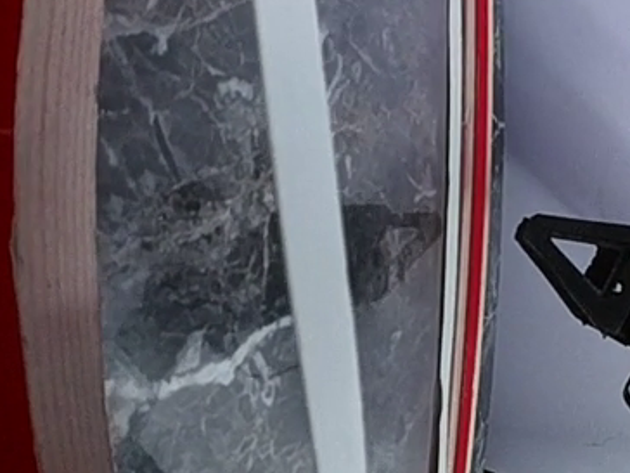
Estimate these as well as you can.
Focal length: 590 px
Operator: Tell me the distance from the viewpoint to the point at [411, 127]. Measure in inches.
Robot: about 11.0 in
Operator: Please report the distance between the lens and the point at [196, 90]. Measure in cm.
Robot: about 13.6 cm
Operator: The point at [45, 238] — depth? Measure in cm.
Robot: about 9.3 cm
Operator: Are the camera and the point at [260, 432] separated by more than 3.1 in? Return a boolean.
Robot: true
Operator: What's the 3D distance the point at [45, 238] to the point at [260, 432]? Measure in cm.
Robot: about 10.2 cm
